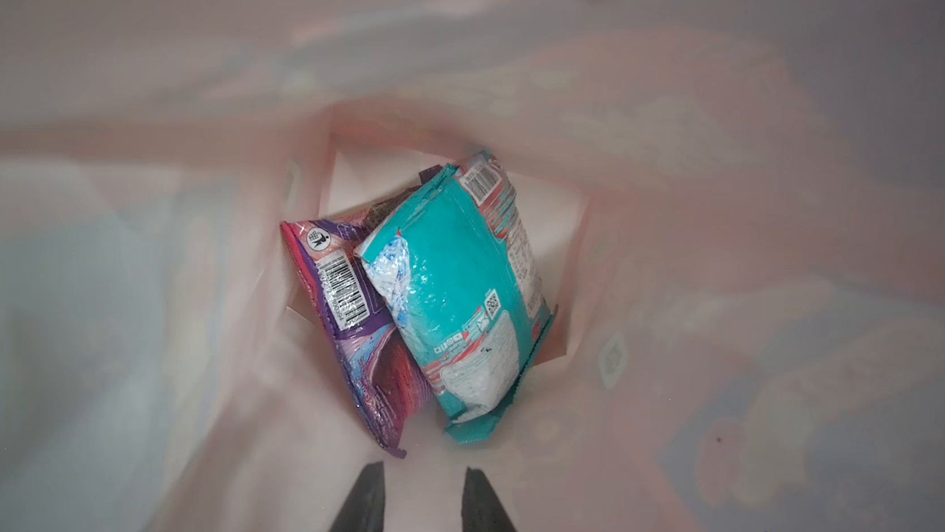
What is the fingertip distance to the teal packet at [448, 259]? Roughly is fine. Tell me briefly.
Answer: Roughly 14 cm.
